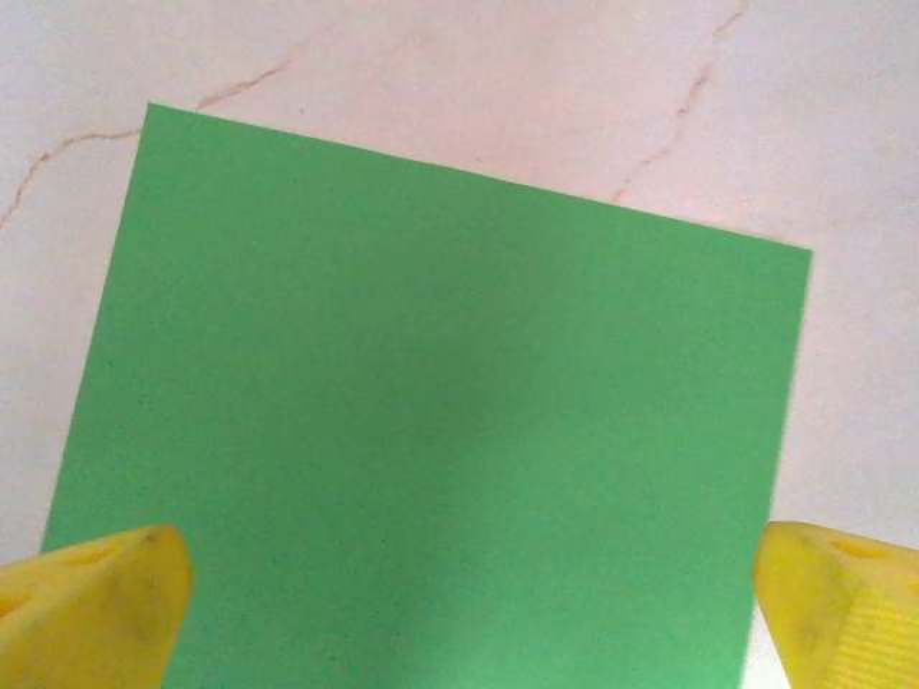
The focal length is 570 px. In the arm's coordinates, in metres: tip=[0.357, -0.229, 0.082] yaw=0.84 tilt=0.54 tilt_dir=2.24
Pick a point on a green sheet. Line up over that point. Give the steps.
Green sheet: pixel (451, 416)
Where the gripper would land: (446, 488)
Gap right in the picture ≈ 0.002 m
Gap up in the picture ≈ 0.020 m
Picture right, in the arm's axes = (cos(yaw), sin(yaw)) = (cos(0.84), sin(0.84)) = (0.667, 0.745)
Picture up, in the arm's axes = (-sin(yaw), cos(yaw)) = (-0.745, 0.667)
Move = gap right * picture right + gap up * picture up = 0.002 * (0.667, 0.745) + 0.020 * (-0.745, 0.667) = (-0.014, 0.015) m
New position = tip + move = (0.357, -0.229) + (-0.014, 0.015) = (0.343, -0.214) m
Length of the move = sqrt((-0.014)^2 + 0.015^2) = 0.021 m
Lined up before moving (within 0.02 m)? 0.021 >= 0.02, so no
